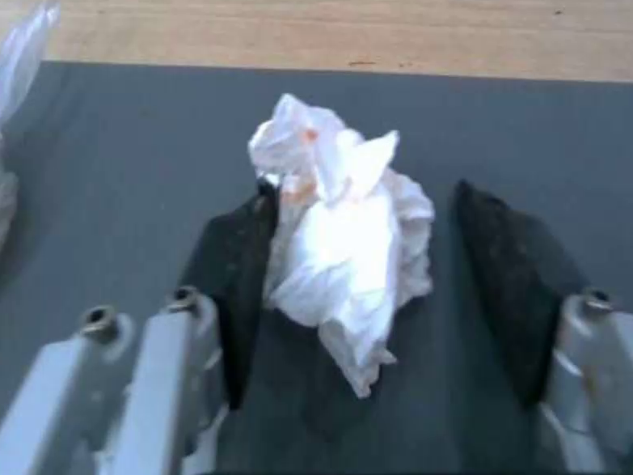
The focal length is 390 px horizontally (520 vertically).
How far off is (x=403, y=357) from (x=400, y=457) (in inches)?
0.76

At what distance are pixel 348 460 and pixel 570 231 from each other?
89 mm

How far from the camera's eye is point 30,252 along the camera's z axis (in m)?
0.130

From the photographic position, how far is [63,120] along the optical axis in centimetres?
16.5

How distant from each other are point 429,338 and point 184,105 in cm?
12.1

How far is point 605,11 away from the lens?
20.1 cm

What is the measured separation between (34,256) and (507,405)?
14.4 cm

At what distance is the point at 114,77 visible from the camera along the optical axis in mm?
180

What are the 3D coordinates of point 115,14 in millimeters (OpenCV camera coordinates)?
(-110, -91, 217)

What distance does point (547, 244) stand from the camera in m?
0.091

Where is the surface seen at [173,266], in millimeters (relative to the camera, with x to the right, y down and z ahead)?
(-44, 7, 125)

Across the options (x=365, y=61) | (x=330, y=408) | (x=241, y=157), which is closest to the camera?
(x=330, y=408)

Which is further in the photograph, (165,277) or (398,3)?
(398,3)

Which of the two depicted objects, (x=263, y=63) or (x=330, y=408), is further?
(x=263, y=63)

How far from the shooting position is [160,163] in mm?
150

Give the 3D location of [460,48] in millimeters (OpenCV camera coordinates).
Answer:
(70, -68, 185)

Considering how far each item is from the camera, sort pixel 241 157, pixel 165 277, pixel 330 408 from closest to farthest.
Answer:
pixel 330 408, pixel 165 277, pixel 241 157

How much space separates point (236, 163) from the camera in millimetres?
148

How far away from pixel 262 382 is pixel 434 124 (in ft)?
0.323

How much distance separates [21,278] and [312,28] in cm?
14.7

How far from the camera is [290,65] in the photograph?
0.183m

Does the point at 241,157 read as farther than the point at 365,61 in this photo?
No

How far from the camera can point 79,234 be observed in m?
0.133
